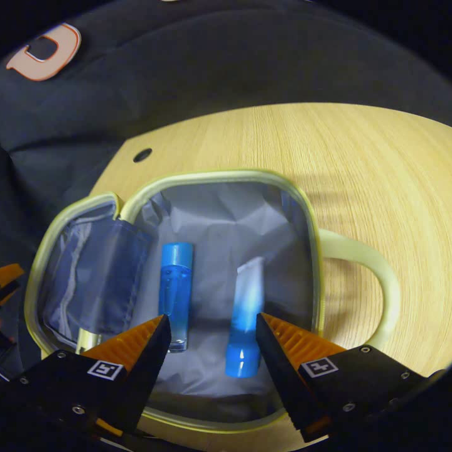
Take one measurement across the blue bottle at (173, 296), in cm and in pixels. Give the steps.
Actual span ~ 3.6 cm
Edges: (158, 296), (190, 298)
Span in pixels = sqrt((190 - 158)**2 + (298 - 296)**2) = 32 px
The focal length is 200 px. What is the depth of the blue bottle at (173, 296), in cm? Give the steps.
Distance = focal length * actual span / span in pixels = 200 * 3.6 / 32 = 22.5 cm
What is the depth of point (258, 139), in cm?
31.4
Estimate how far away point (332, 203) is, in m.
0.22
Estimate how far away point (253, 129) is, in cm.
33.2
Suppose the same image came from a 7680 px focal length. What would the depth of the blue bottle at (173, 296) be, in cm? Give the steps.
Distance = focal length * actual span / span in pixels = 7680 * 3.6 / 32 = 864.0 cm
